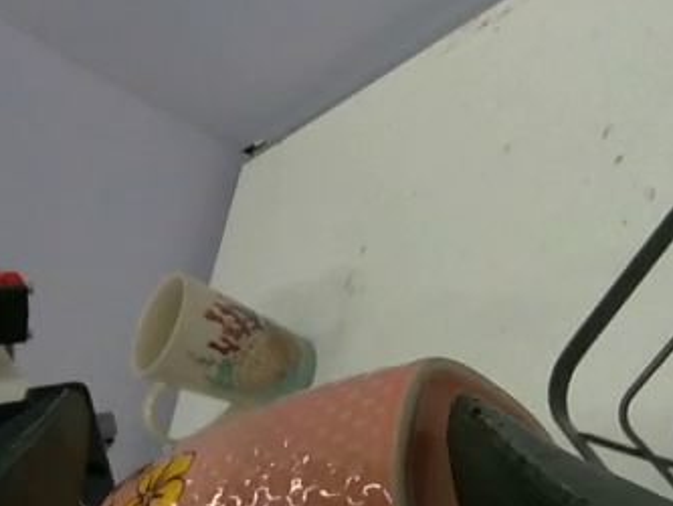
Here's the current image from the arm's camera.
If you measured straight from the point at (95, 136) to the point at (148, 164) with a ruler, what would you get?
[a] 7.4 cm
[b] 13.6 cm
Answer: a
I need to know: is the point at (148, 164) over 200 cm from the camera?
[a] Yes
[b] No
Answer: b
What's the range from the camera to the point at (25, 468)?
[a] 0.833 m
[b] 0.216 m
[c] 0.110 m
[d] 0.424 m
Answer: c
